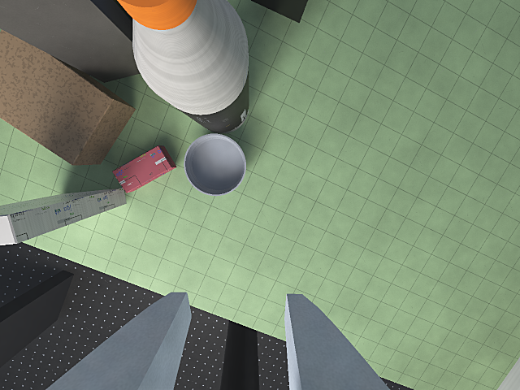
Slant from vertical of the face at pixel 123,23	0°
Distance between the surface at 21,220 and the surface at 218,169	17.2 centimetres
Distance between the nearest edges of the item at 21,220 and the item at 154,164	0.8 centimetres
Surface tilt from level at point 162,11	90°
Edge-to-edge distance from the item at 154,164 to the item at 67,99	2.3 centimetres
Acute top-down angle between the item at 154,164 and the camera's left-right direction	28°
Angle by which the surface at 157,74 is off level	63°
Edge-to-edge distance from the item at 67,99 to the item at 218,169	8.1 centimetres
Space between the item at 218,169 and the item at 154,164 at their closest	1.8 centimetres
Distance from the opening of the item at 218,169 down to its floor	2.2 centimetres
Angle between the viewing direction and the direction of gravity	10°
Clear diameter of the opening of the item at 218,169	6.6 centimetres
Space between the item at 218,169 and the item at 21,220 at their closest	8.7 centimetres
